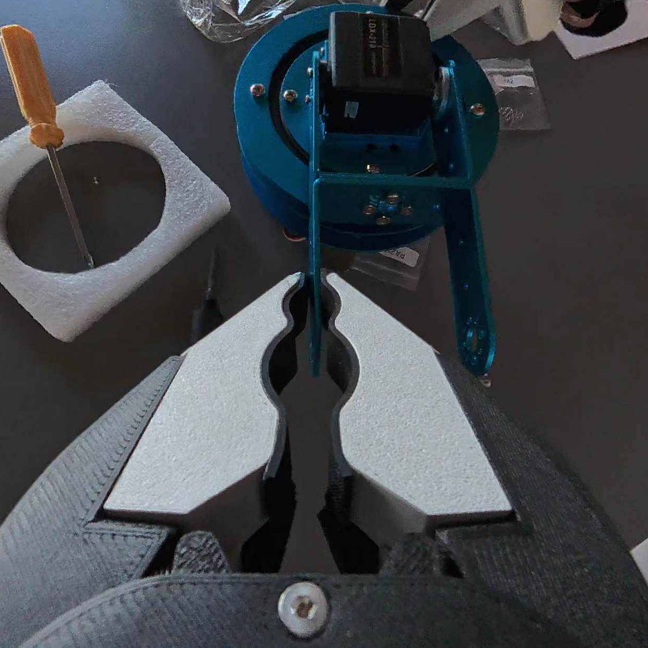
Checking the spot at pixel (524, 32) against the spot at pixel (638, 281), the one with less depth is the spot at pixel (524, 32).
The image puts the spot at pixel (63, 328) at a depth of 21 centimetres.
As the crow flies, the spot at pixel (40, 453) to the spot at pixel (638, 281) is 35 centimetres.
The spot at pixel (173, 622) has a depth from the camera of 5 centimetres.
The range from the camera to the spot at pixel (17, 54) is 23 centimetres.
Seen from the camera, the spot at pixel (40, 453) lies further off than the spot at pixel (333, 611) by about 15 centimetres.
